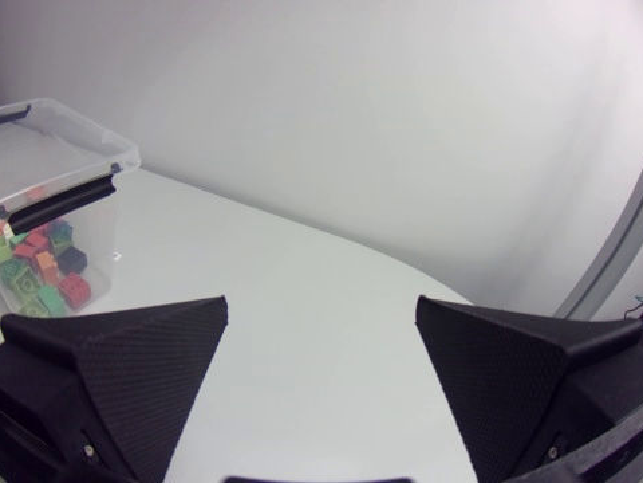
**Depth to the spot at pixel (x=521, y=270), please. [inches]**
26.0 in

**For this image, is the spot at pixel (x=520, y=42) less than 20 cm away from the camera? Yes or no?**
no

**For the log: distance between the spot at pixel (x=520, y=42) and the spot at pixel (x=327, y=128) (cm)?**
43.2 cm

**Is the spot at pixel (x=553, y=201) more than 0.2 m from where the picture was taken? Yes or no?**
yes

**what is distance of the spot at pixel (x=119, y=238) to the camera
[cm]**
37.8 cm

